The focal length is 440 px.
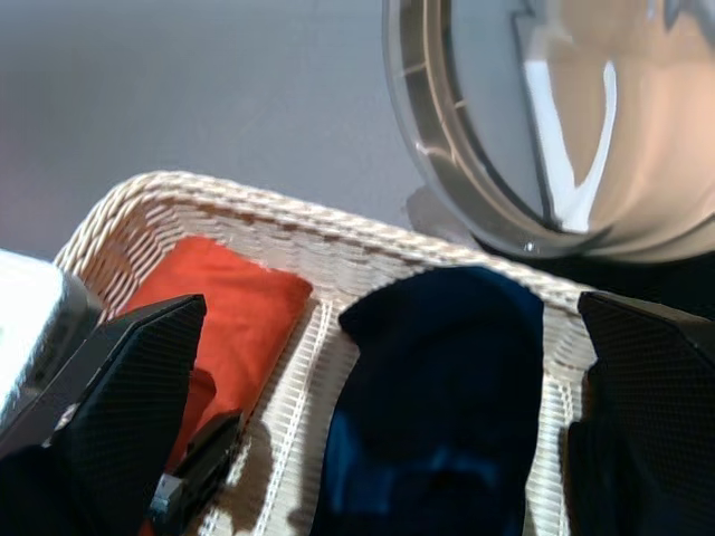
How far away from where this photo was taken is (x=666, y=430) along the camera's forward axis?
0.267 ft

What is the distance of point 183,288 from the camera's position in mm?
250

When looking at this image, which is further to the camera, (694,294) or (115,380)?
(694,294)

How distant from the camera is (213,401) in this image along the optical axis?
22.2 centimetres

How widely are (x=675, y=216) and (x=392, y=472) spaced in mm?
194

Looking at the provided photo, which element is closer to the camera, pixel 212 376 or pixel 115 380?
pixel 115 380

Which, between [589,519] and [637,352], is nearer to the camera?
[637,352]

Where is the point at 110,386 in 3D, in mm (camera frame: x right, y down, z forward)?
(-38, 19, 67)

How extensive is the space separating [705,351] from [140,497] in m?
0.102

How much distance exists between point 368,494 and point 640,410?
0.133 m

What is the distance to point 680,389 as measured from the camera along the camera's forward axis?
0.257 ft

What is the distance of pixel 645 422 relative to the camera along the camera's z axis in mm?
87

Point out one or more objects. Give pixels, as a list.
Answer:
- navy garment (436,381)

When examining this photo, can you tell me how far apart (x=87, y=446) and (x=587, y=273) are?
0.268m

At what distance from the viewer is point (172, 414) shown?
87 mm

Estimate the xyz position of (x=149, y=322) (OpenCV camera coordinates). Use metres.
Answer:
(-0.038, 0.010, 0.081)

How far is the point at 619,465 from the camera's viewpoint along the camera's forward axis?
21.3 cm

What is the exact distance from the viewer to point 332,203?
830mm
